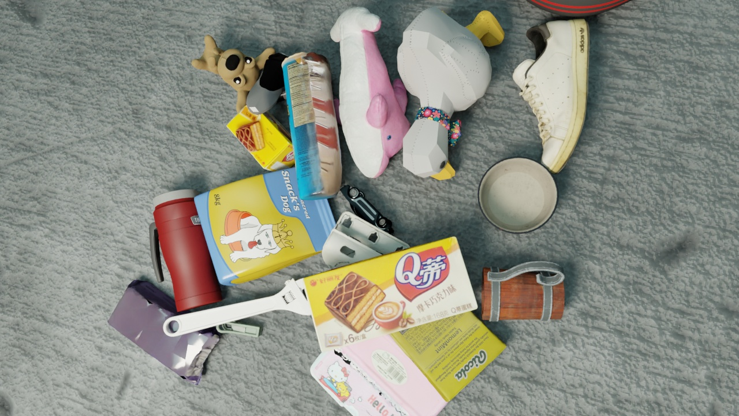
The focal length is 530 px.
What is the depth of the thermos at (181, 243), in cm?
91.9
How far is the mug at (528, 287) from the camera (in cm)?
77.5
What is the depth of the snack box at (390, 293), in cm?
77.0
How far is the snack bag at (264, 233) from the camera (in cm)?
88.5
